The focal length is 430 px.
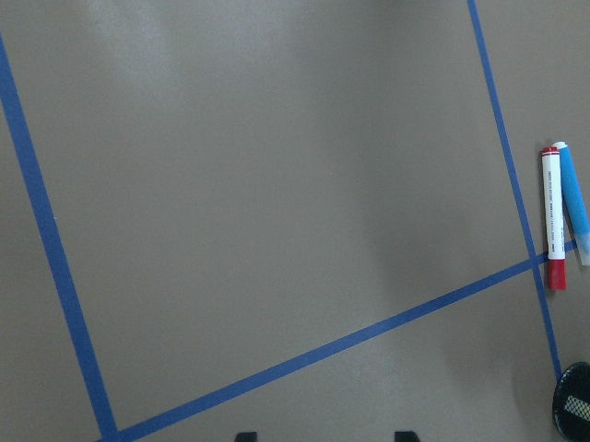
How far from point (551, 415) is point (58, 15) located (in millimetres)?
548

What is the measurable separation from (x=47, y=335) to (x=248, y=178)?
0.166 meters

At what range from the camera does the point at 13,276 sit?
0.259 m

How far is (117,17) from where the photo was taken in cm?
28.7

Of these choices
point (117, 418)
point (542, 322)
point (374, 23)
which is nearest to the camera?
point (117, 418)

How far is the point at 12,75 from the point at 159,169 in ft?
0.338

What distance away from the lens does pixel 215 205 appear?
308 millimetres

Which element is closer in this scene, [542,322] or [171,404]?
[171,404]

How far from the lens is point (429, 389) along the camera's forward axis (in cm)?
37.2

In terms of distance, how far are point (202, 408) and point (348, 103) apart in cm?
25.9

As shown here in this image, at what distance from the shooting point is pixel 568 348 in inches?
17.35

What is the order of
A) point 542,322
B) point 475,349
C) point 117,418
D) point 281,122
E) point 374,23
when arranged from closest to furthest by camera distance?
point 117,418
point 281,122
point 374,23
point 475,349
point 542,322

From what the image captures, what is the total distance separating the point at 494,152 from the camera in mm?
412

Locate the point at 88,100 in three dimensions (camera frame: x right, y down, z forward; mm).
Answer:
(-135, -80, 279)

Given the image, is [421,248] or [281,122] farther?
[421,248]

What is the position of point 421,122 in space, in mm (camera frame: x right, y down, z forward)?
(112, -89, 380)

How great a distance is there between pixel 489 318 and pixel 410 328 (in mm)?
91

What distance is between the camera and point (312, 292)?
33.4cm

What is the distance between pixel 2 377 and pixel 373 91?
334 millimetres

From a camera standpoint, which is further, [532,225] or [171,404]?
[532,225]

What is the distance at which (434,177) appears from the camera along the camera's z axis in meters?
0.384

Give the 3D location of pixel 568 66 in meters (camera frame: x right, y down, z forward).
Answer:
(0.294, -0.168, 0.458)

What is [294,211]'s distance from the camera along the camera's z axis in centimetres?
33.1
